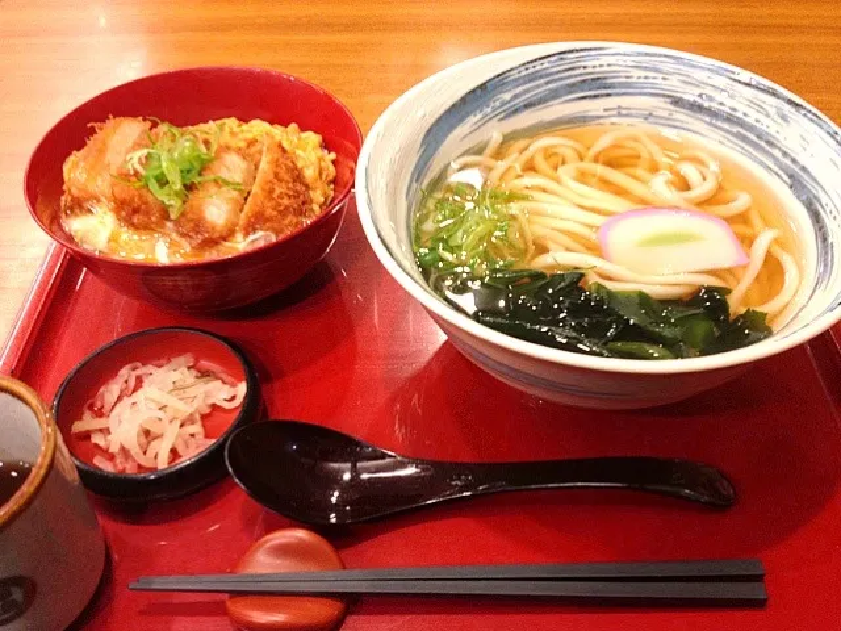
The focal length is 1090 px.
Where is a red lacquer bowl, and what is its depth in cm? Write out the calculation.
Position in the image: (195, 109)
Endpoints: (26, 201), (355, 162)
Apparent size = √((355 − 26)² + (201 − 162)²) = 331 px
Actual size ≈ 14.5 cm
Depth = focal length × actual size / apparent size = 1090 × 14.5 / 331 = 47.7 cm
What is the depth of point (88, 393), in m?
0.414
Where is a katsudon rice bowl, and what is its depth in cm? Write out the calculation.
Position in the image: (199, 183)
Endpoints: (28, 201), (354, 167)
Apparent size = √((354 − 28)² + (201 − 167)²) = 328 px
Actual size ≈ 13.9 cm
Depth = focal length × actual size / apparent size = 1090 × 13.9 / 328 = 46.2 cm
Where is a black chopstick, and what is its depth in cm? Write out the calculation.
Position in the image: (507, 589)
Endpoints: (134, 584), (765, 594)
Apparent size = √((765 − 134)² + (594 − 584)²) = 631 px
Actual size ≈ 21.0 cm
Depth = focal length × actual size / apparent size = 1090 × 21.0 / 631 = 36.3 cm
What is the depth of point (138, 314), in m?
0.463
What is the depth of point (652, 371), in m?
0.345
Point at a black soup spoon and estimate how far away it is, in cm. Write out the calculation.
Position in the image: (406, 484)
Endpoints: (229, 468), (729, 484)
Apparent size = √((729 − 229)² + (484 − 468)²) = 500 px
Actual size ≈ 18.0 cm
Depth = focal length × actual size / apparent size = 1090 × 18.0 / 500 = 39.2 cm
